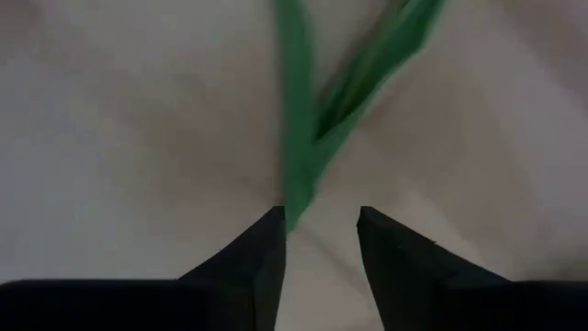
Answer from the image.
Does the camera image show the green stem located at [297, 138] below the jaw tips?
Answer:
no
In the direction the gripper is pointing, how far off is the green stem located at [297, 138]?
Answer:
around 22 millimeters
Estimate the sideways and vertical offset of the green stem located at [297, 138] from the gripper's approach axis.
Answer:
left by 10 millimeters and up by 24 millimeters
